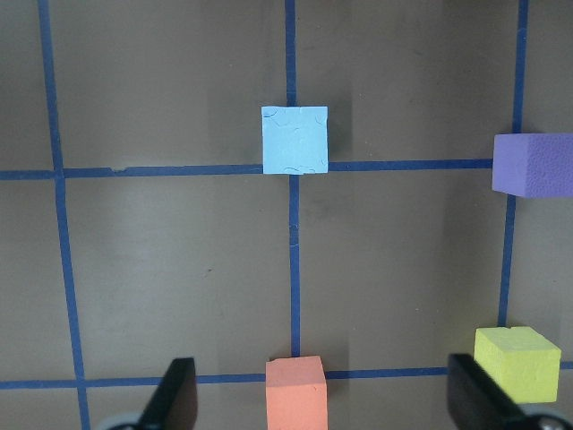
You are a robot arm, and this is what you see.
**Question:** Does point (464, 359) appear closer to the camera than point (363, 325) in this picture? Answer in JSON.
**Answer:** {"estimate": true}

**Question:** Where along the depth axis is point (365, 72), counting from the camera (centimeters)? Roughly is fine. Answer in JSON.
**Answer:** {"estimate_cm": 43}

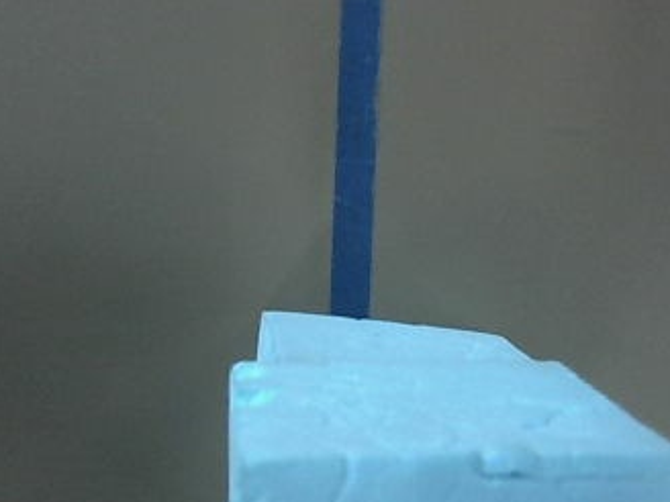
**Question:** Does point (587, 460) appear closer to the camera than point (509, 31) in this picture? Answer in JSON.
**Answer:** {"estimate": true}

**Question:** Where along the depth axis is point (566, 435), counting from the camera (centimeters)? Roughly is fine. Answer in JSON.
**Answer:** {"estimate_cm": 13}

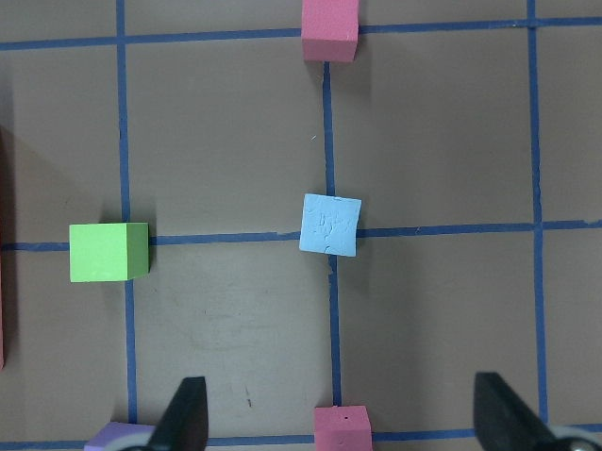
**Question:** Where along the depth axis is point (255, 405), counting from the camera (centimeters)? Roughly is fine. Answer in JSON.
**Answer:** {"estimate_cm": 52}

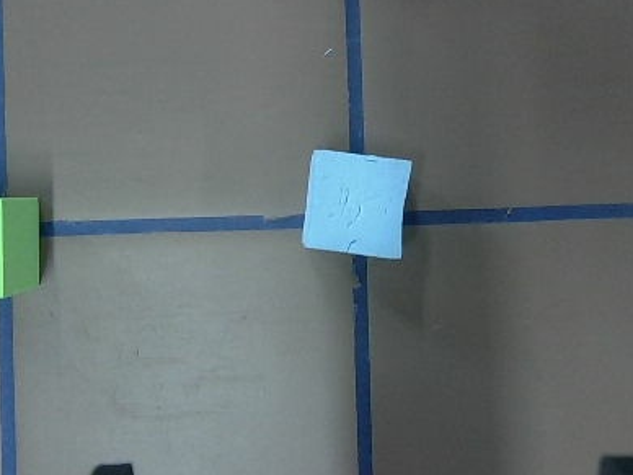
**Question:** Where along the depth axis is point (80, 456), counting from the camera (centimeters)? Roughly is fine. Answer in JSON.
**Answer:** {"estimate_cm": 52}

